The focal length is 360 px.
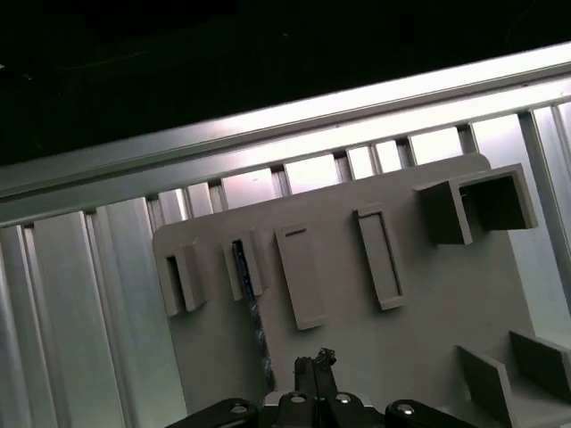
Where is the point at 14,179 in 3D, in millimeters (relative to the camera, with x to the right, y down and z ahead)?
(-166, -24, 215)

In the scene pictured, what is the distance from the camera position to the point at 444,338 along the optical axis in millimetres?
206

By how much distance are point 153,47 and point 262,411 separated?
111.4 cm

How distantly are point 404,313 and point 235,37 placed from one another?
3.353 feet

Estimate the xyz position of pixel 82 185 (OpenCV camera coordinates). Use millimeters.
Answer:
(-124, -20, 216)

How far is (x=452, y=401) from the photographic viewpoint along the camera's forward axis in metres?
0.21

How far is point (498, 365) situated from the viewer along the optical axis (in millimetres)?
170

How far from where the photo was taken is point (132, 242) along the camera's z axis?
21.4cm

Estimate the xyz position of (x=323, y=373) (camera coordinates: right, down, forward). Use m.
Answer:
(0.016, 0.063, 0.144)

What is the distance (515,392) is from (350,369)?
0.09 metres

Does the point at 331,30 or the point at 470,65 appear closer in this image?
the point at 470,65

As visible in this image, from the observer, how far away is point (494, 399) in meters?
0.18

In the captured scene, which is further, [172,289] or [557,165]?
[557,165]

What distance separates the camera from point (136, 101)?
98.5cm

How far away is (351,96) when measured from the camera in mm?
219

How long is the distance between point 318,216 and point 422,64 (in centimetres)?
96.4

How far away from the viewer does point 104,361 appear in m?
0.21

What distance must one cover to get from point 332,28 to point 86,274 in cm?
103.0

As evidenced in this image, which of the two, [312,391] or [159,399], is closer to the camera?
[312,391]

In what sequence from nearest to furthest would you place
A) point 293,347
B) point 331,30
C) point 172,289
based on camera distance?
point 172,289 < point 293,347 < point 331,30

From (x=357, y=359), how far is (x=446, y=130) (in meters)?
0.15

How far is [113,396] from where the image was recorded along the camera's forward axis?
0.21 m

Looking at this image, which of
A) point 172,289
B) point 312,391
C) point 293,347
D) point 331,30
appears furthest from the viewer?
point 331,30
